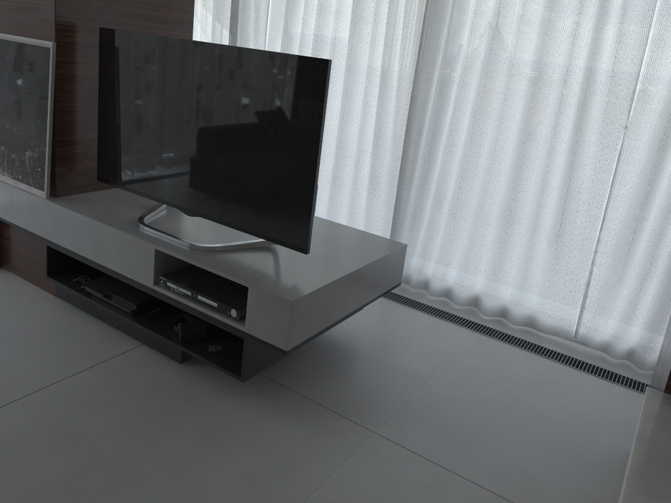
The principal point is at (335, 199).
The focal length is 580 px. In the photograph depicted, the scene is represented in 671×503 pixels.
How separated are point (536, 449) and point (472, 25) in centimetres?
201

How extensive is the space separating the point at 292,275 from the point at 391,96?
5.19 feet

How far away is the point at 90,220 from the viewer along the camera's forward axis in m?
2.47

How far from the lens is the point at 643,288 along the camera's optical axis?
8.97 feet

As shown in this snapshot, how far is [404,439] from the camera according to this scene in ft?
6.86

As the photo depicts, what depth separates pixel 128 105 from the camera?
8.33ft

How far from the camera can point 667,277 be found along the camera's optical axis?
8.85 feet

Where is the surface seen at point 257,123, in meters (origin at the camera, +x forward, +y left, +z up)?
(2.15, 0.29, 0.28)

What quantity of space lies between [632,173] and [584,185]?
0.22 meters

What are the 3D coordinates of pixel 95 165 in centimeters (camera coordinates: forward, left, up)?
(283, 117, 17)

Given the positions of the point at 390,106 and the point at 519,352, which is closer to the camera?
the point at 519,352

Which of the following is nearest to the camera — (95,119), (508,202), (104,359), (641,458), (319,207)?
(641,458)

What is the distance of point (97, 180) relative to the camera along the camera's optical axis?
8.97ft

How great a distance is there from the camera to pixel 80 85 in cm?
265

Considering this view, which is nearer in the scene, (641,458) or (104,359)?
(641,458)

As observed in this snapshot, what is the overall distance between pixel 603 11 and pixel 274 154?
1660 millimetres

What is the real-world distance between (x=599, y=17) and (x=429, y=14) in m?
0.86

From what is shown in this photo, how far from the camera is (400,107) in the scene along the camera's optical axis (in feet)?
10.9

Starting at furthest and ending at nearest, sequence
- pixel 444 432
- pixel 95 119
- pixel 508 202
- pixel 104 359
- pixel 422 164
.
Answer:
pixel 422 164
pixel 508 202
pixel 95 119
pixel 104 359
pixel 444 432

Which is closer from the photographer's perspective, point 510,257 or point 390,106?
point 510,257

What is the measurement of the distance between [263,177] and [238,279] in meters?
0.40

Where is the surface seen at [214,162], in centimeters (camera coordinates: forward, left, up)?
(231, 48, 15)

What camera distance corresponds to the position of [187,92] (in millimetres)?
2329
